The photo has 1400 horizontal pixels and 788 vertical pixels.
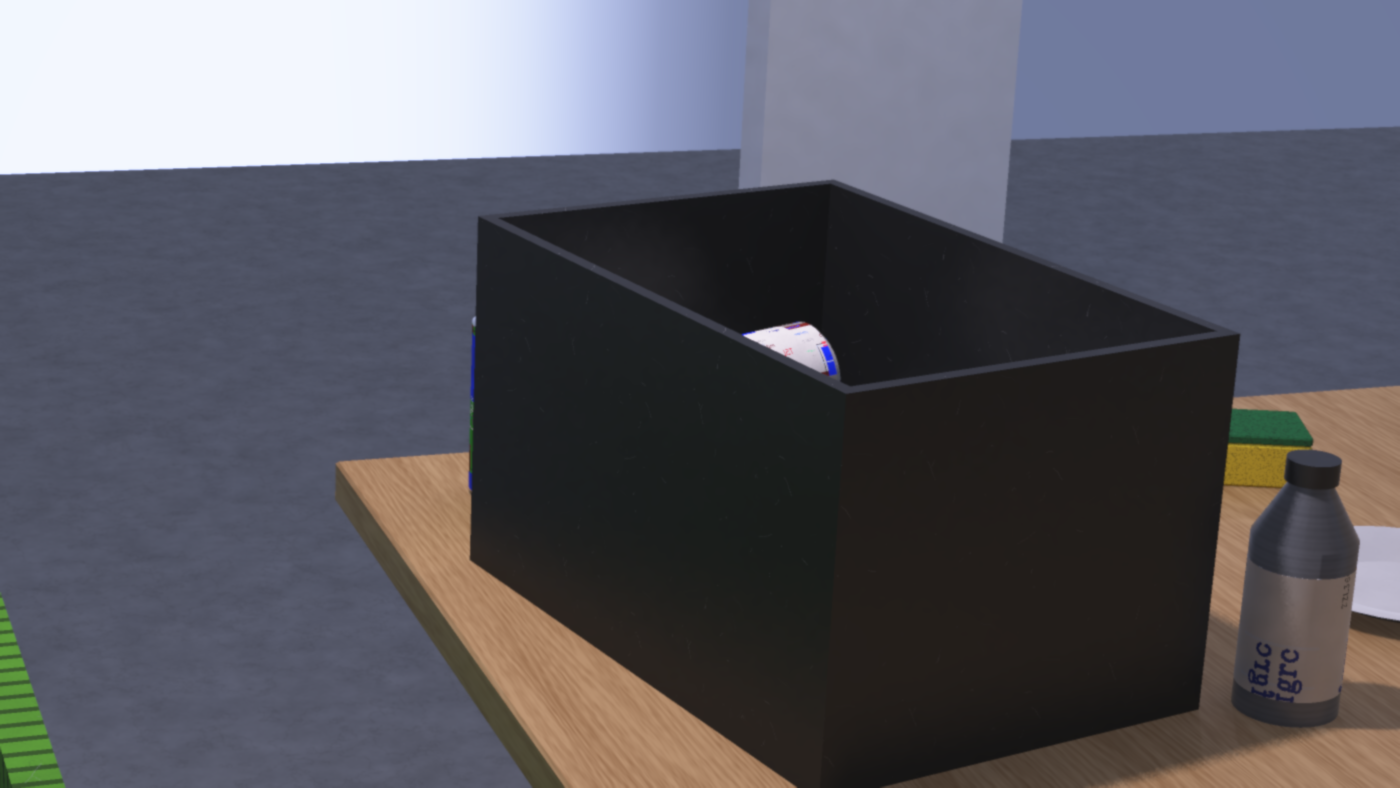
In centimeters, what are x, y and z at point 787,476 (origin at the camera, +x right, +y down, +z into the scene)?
(4.4, 4.2, 141.2)

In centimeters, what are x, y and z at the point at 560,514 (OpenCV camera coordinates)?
(-8.1, 7.0, 162.1)

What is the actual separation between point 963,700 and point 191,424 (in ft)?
10.53

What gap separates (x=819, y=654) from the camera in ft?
4.62

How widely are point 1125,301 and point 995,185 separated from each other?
221.9 cm

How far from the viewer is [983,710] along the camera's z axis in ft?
4.82

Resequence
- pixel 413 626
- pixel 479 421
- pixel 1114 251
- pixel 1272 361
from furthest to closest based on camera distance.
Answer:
pixel 1114 251 → pixel 1272 361 → pixel 413 626 → pixel 479 421

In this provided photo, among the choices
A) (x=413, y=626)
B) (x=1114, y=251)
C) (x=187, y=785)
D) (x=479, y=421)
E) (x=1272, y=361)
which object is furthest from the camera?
(x=1114, y=251)

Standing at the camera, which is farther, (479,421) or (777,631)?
(479,421)

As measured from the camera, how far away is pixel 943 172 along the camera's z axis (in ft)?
12.22

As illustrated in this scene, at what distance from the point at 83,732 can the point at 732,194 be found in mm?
1890

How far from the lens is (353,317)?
5.15 meters

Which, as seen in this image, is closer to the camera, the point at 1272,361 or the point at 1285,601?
the point at 1285,601

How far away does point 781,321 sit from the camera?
5.893 ft

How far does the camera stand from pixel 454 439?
4509 mm

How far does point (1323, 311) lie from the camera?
5.51m

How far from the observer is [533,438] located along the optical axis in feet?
5.37

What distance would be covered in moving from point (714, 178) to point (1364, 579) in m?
4.66

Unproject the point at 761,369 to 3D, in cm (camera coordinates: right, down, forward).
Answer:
(3.1, -1.3, 142.0)

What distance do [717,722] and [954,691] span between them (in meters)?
0.13

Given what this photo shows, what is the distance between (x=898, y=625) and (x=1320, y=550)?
0.839 ft

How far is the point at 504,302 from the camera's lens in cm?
164.6
